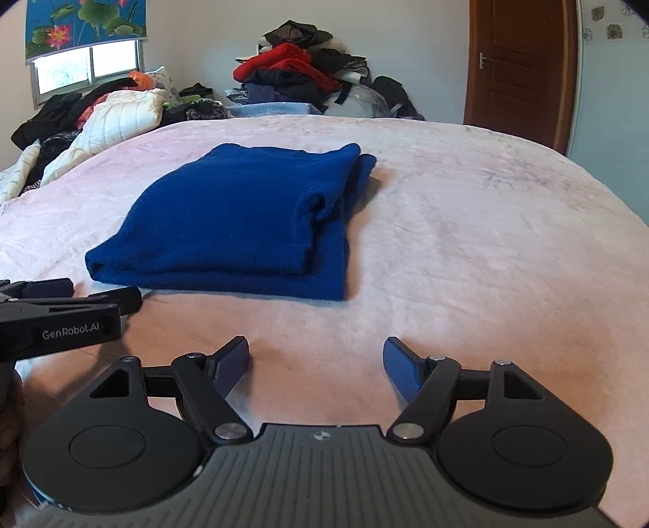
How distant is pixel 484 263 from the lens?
22.9 cm

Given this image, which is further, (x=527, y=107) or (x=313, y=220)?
(x=527, y=107)

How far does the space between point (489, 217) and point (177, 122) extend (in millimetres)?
976

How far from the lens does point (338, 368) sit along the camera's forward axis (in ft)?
0.516

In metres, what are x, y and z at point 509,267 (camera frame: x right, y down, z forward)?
(0.162, -0.005, 0.225)

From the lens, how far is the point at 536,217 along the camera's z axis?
0.971 feet

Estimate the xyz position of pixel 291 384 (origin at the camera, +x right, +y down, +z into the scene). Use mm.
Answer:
(-16, 58, 150)

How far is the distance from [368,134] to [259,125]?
0.870ft

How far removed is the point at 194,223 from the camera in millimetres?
224

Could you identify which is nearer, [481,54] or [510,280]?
[510,280]

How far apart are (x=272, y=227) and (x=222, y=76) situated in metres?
2.788

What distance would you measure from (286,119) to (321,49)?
1417 millimetres

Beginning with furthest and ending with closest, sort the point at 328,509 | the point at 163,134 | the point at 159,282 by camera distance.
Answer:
the point at 163,134, the point at 159,282, the point at 328,509

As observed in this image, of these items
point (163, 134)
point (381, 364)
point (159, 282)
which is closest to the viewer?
point (381, 364)

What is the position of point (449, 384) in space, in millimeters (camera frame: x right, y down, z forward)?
(37, 32, 78)

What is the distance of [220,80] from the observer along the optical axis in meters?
2.239

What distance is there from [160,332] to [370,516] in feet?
0.582

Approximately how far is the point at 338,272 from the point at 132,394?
0.158 m

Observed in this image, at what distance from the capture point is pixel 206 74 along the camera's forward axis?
2.235m

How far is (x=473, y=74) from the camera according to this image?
5.316 feet

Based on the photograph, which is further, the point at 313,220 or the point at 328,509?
the point at 313,220

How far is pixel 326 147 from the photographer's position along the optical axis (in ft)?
1.526

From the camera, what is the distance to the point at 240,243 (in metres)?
0.211
